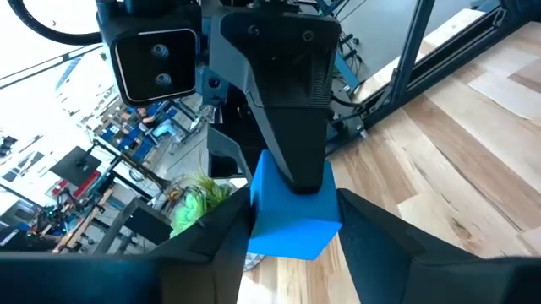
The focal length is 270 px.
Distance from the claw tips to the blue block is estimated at 17 mm.
